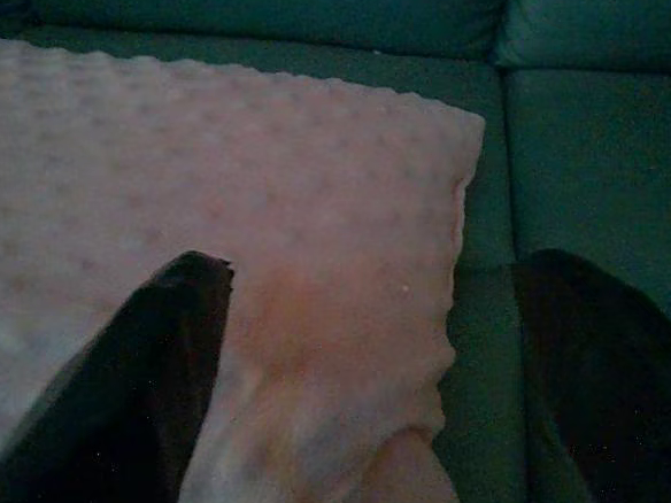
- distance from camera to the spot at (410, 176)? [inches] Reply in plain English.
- The z-distance from the camera to the spot at (410, 176) is 9.1in.
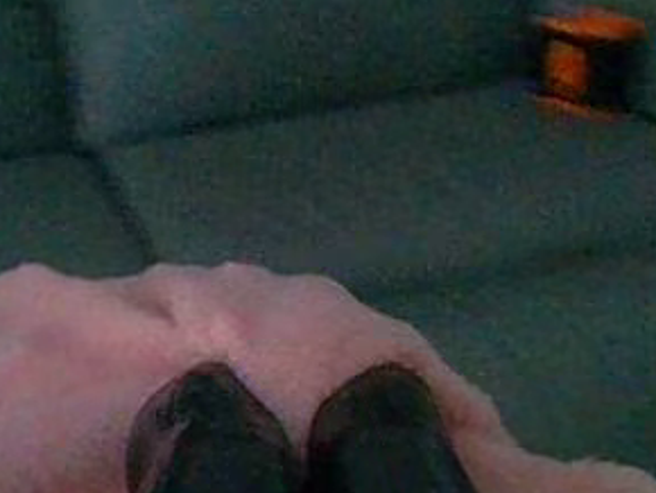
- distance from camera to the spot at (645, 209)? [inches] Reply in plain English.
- The z-distance from the camera to the spot at (645, 209) is 33.0in.
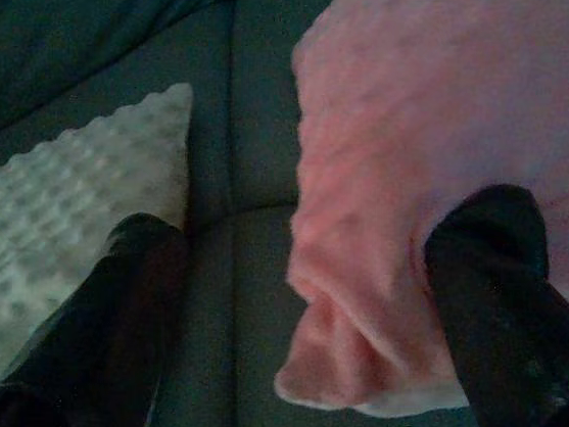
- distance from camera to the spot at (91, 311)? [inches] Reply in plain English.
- The z-distance from the camera to the spot at (91, 311) is 2.5in.
